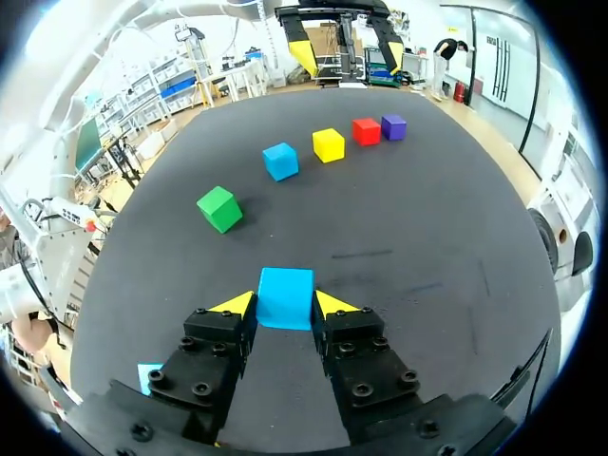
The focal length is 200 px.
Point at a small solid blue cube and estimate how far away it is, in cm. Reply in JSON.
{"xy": [286, 292], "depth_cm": 10.1}
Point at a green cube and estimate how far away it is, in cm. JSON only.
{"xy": [219, 208], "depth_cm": 17.8}
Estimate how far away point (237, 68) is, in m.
1.603
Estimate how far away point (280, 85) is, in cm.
331.2
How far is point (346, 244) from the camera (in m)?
0.167
